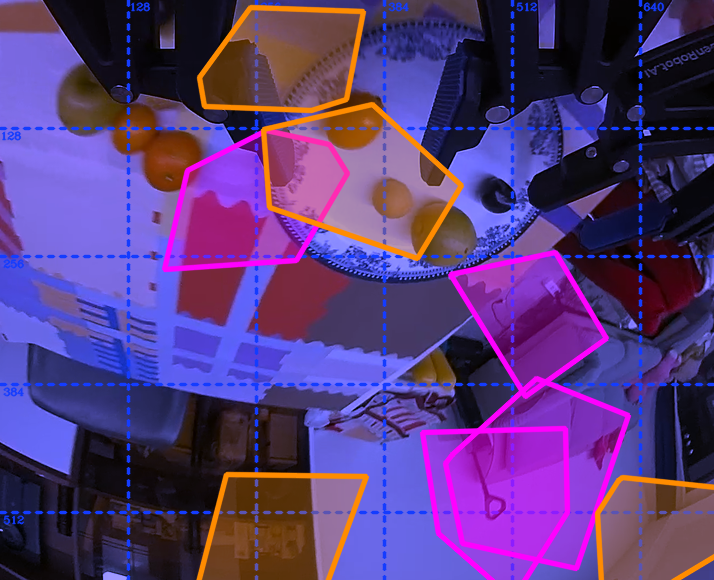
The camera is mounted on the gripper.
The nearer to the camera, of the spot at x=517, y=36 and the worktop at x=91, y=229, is the spot at x=517, y=36.
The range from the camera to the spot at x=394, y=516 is 140 centimeters.
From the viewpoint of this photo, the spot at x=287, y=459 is 116 centimeters away.
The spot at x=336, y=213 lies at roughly 25 centimeters from the camera.
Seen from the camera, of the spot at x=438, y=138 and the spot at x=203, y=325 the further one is the spot at x=203, y=325.
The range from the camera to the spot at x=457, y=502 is 157 centimeters.
